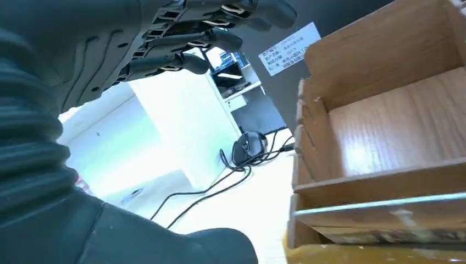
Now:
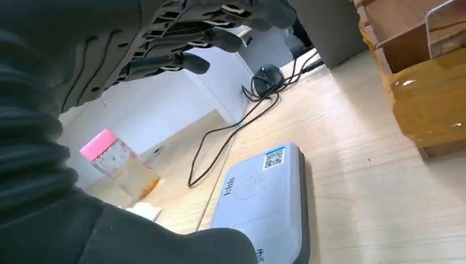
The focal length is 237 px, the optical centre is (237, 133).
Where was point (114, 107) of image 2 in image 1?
[105, 138]
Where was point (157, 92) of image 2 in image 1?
[147, 133]
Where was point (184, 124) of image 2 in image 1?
[167, 170]
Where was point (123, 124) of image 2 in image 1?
[111, 156]
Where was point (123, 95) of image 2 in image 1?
[115, 130]
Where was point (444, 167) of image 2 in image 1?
out of view
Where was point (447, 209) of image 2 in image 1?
out of view
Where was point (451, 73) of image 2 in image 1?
out of view
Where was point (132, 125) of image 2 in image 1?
[119, 159]
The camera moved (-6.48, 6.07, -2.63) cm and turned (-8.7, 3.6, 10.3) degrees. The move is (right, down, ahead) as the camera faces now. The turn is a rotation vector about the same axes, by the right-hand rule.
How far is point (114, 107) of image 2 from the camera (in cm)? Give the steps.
Match in image 1: (105, 138)
Lens distortion: small
Corrected for the turn = (105, 138) rotated by (8.7, -3.6, -10.3) degrees = (85, 127)
Disparity in x = 85 - 114 = -29 px
Pixels from centre = 85 - 237 = -152 px
Depth = (focal length * move right - pixels from centre * move ahead) / disparity = (237 * (-6.48) - (-152) * (-2.63)) / (-29) = (-1535.76 - 399.76) / (-29) = -1935.52 / (-29) = 66.7 cm
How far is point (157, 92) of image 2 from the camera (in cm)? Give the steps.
Match in image 1: (147, 133)
Lens distortion: small
Corrected for the turn = (147, 133) rotated by (8.7, -3.6, -10.3) degrees = (127, 115)
Disparity in x = 127 - 157 = -30 px
Pixels from centre = 127 - 237 = -110 px
Depth = (focal length * move right - pixels from centre * move ahead) / disparity = (237 * (-6.48) - (-110) * (-2.63)) / (-30) = (-1535.76 - 289.3) / (-30) = -1825.06 / (-30) = 60.8 cm
